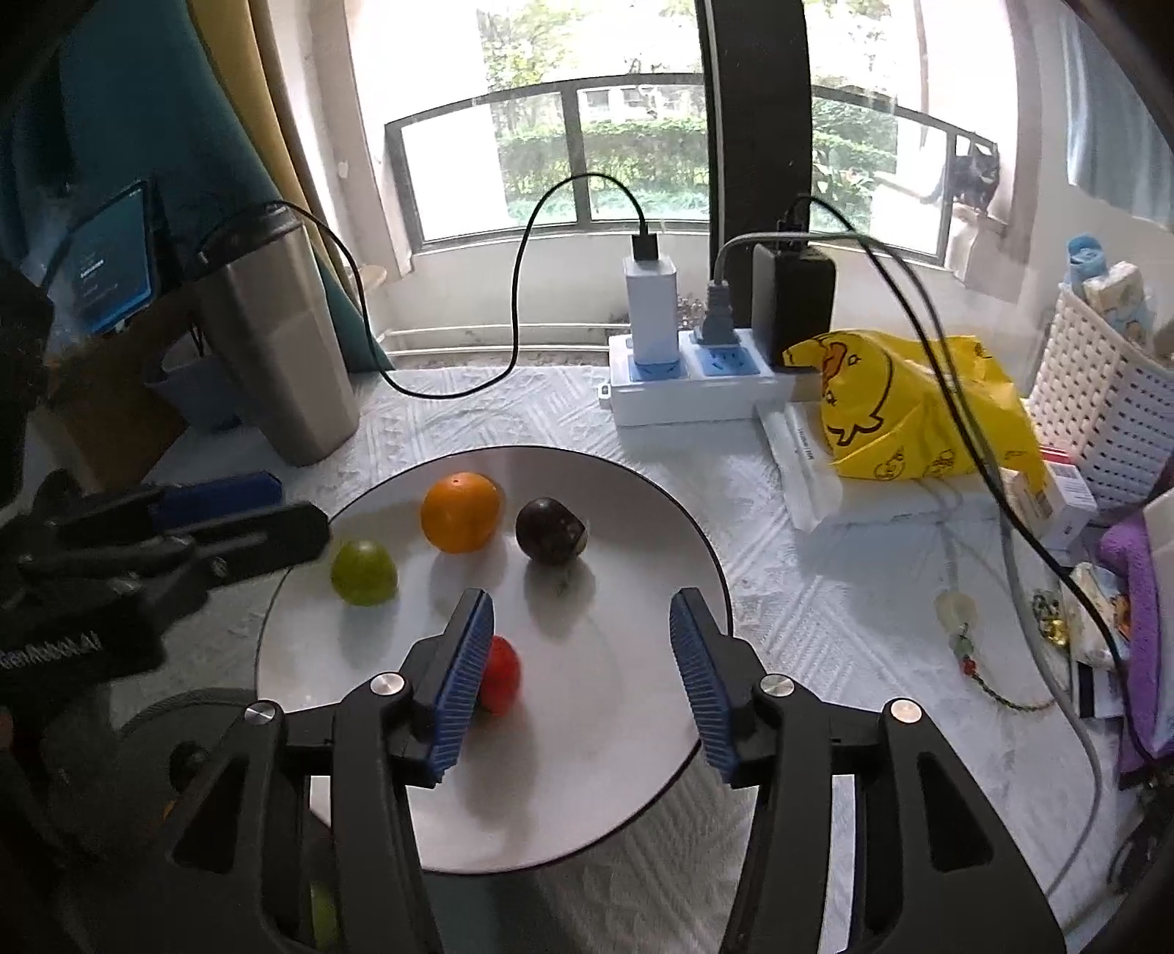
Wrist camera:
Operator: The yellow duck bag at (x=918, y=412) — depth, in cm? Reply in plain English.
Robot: The yellow duck bag at (x=918, y=412) has a depth from the camera of 14.7 cm.
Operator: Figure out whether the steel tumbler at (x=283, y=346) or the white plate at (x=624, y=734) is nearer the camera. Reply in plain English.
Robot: From the camera's viewpoint, the closer of the white plate at (x=624, y=734) and the steel tumbler at (x=283, y=346) is the white plate.
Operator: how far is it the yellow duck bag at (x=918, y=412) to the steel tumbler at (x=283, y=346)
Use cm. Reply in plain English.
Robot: distance from the yellow duck bag at (x=918, y=412) to the steel tumbler at (x=283, y=346) is roughly 32.6 cm
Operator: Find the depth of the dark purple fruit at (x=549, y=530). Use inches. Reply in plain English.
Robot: The estimated depth of the dark purple fruit at (x=549, y=530) from the camera is 6.8 in.
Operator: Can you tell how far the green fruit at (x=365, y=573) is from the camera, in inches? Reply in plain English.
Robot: Seen from the camera, the green fruit at (x=365, y=573) lies at a depth of 6.6 in.
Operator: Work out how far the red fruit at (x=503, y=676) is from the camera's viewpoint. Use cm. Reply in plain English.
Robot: The distance between the lens and the red fruit at (x=503, y=676) is 13.7 cm.
